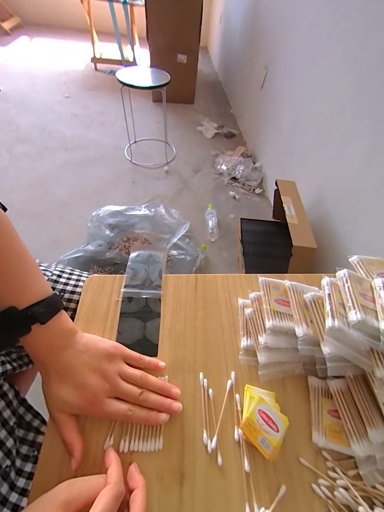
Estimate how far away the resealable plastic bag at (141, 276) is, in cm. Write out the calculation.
Edges: (144, 249), (144, 297)
Physical span ≈ 8.4 cm
Apparent span = 297 − 249 = 48 px
Focal length ≈ 200 px
Distance from the camera = focal length × physical span / apparent span = 200 × 8.4 / 48 = 35.0 cm
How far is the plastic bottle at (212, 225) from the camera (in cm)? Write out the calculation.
Edges: (209, 204), (214, 241)
Physical span ≈ 20.5 cm
Apparent span = √((214 − 209)² + (241 − 204)²) = 37 px
Distance from the camera = focal length × physical span / apparent span = 200 × 20.5 / 37 = 110.8 cm
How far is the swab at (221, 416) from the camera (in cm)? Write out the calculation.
Edges: (230, 379), (212, 450)
Physical span ≈ 9.1 cm
Apparent span = √((230 − 212)² + (450 − 379)²) = 73 px
Distance from the camera = focal length × physical span / apparent span = 200 × 9.1 / 73 = 24.9 cm
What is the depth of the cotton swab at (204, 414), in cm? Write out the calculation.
Edges: (201, 372), (205, 446)
Physical span ≈ 9.3 cm
Apparent span = √((205 − 201)² + (446 − 372)²) = 74 px
Distance from the camera = focal length × physical span / apparent span = 200 × 9.3 / 74 = 25.1 cm
